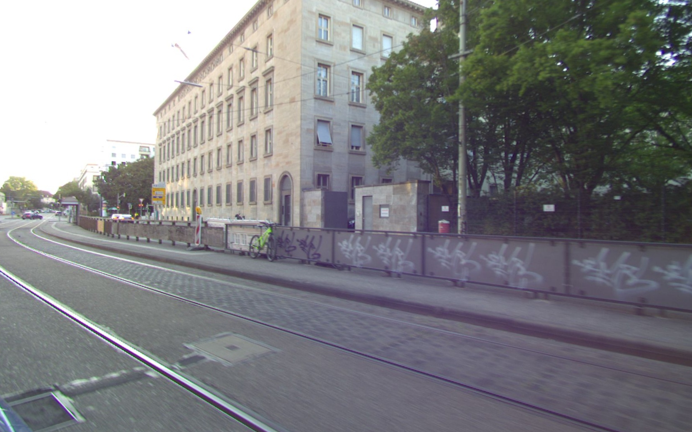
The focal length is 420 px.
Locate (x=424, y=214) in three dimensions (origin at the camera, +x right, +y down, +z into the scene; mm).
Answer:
(4061, -100, 21702)

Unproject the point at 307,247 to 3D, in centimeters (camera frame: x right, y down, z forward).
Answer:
(-99, 78, 1065)

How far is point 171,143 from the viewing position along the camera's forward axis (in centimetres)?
6727

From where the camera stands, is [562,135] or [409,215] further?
[409,215]

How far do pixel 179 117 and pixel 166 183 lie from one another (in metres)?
10.3

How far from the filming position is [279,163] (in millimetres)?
34303

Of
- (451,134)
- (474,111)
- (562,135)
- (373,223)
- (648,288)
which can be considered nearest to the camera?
(648,288)

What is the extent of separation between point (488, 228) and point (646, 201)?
571 cm

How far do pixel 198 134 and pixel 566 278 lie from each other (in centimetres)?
5429

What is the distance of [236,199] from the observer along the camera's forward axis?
4248cm

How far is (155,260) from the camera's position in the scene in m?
12.6

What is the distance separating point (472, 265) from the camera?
751 centimetres

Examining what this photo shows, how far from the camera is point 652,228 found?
14392mm

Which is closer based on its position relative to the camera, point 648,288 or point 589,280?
point 648,288

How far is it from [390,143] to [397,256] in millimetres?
13713

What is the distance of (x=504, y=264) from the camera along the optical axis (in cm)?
711

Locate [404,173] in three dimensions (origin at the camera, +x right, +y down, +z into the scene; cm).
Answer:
(521, -373, 3765)

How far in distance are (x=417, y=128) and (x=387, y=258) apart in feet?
37.0

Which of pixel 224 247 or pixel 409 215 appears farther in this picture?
pixel 409 215

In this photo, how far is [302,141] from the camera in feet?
103

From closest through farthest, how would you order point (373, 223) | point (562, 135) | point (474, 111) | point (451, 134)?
point (562, 135) → point (474, 111) → point (451, 134) → point (373, 223)

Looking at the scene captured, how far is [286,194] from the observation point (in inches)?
1332

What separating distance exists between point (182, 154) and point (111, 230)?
135 feet
